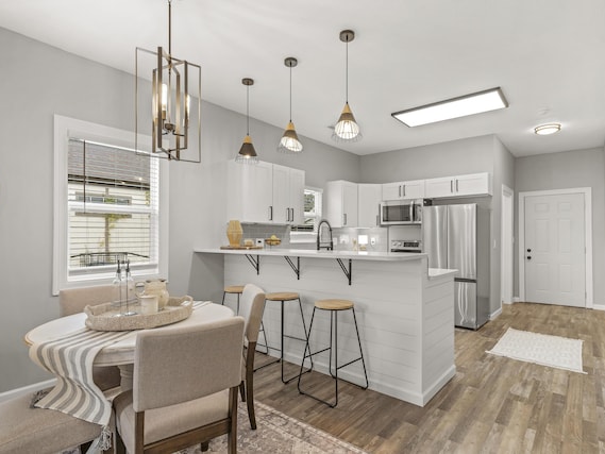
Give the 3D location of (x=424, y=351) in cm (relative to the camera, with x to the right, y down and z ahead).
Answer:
(93, 94, 269)

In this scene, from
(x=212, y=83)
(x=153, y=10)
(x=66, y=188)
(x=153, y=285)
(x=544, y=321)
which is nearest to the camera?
(x=153, y=285)

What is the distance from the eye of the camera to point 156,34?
279cm

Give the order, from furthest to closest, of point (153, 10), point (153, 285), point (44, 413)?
point (153, 10) → point (153, 285) → point (44, 413)

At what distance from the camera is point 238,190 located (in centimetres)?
423

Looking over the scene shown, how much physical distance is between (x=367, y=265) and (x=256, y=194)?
1.91 metres

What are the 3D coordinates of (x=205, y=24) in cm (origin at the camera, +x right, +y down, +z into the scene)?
(-70, -147, 264)

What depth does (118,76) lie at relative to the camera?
3420mm

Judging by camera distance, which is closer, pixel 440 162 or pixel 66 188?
pixel 66 188

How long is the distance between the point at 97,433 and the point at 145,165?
269 centimetres

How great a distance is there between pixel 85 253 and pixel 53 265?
29 centimetres

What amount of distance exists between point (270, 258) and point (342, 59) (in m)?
2.03

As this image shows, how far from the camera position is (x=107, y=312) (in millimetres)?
2119

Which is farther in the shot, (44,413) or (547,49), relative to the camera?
(547,49)

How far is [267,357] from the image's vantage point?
369 centimetres

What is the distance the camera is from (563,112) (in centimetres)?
421

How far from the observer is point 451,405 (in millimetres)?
2628

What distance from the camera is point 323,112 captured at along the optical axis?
4.43 meters

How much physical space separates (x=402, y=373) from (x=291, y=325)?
47.4 inches

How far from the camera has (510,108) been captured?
162 inches

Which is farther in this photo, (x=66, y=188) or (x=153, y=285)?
(x=66, y=188)

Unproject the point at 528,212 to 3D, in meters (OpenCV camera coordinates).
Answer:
(4.21, -0.28, 6.51)

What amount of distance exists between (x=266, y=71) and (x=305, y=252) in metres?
1.74
